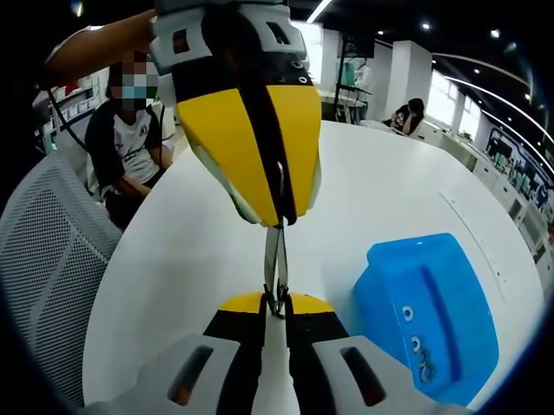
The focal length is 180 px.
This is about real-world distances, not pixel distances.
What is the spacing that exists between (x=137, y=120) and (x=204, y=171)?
64.6 cm

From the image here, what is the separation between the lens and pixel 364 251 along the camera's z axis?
0.18 meters

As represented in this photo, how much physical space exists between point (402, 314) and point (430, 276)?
65mm

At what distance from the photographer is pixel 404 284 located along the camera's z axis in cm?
14.3

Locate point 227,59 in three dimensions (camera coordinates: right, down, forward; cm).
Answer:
(-1.9, -5.5, 4.7)

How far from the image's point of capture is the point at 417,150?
507 mm

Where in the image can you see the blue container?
(454, 277)

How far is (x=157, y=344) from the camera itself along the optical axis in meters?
0.09

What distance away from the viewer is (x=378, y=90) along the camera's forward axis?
10.107 ft

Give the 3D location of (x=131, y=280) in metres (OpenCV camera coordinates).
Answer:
(-0.152, 0.071, 0.132)

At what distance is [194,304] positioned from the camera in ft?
0.42

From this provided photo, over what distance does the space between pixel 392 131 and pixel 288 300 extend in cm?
225.8

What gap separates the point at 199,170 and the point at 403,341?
0.34m

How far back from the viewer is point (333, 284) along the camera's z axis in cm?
15.2

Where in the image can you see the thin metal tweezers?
(275, 260)

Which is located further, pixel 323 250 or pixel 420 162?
pixel 420 162

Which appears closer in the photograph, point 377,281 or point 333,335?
point 333,335

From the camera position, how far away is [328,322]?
2.76 inches

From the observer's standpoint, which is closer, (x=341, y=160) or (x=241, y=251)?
(x=241, y=251)
